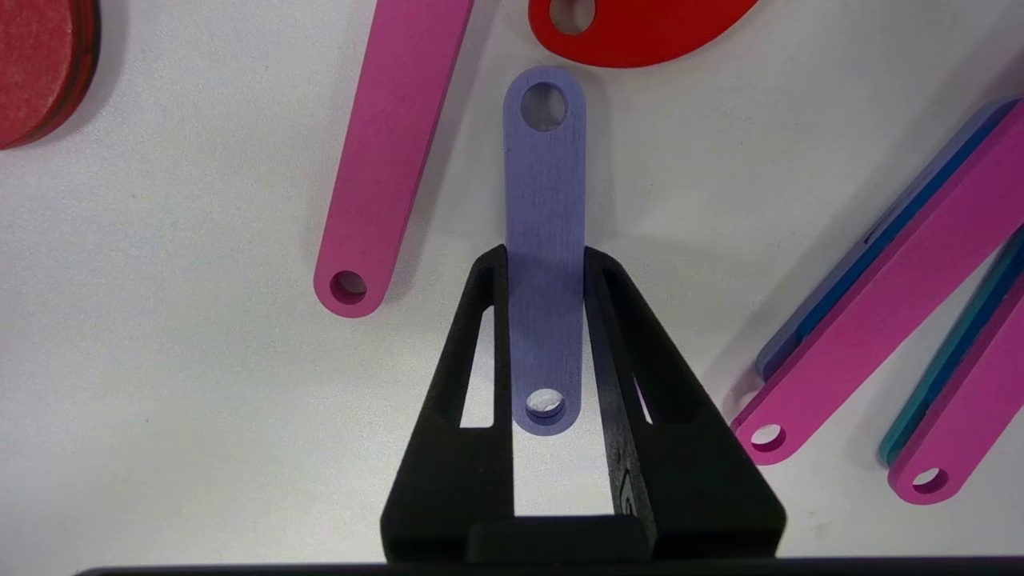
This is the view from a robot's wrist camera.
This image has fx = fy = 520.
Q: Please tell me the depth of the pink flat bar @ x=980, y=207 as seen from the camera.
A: ~4.5in.
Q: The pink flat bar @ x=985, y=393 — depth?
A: ~5.3in.
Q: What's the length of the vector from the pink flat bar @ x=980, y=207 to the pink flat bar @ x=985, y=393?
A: ~2.1in.
